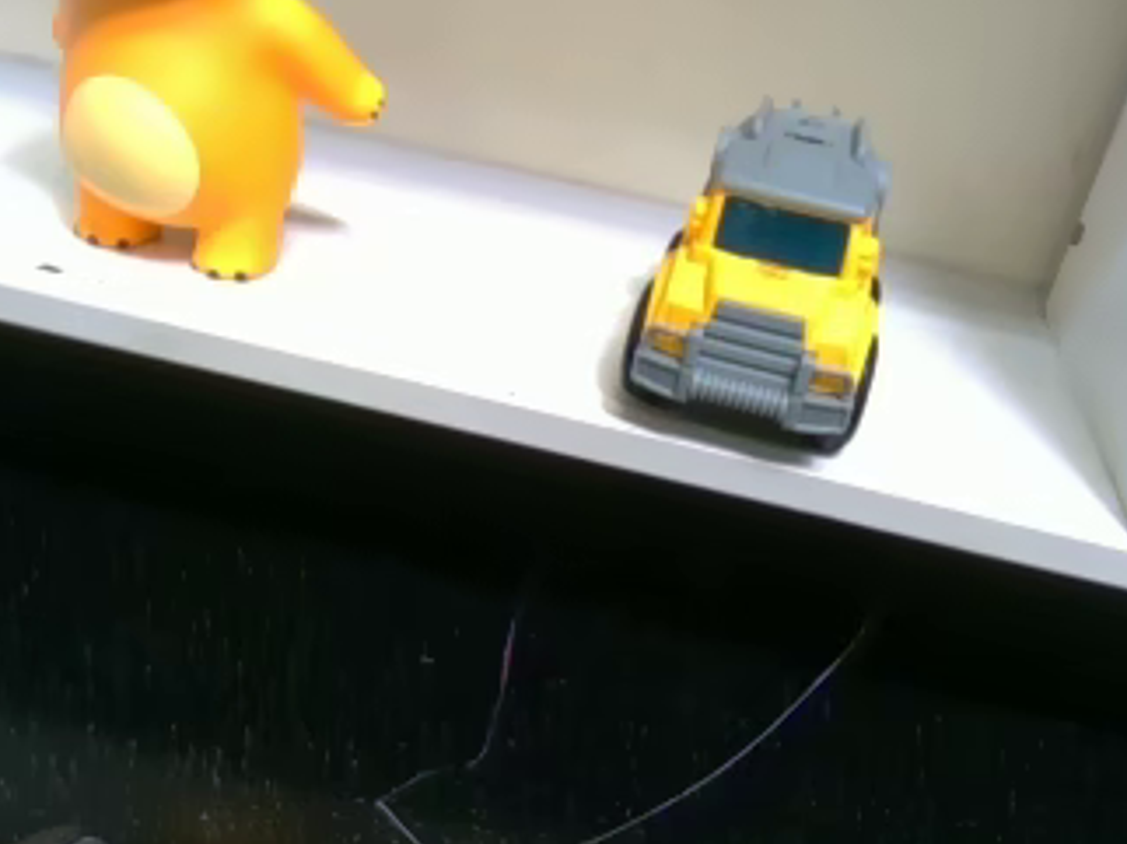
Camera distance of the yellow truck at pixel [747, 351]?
27.5cm
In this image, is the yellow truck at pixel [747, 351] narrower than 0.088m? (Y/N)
Y
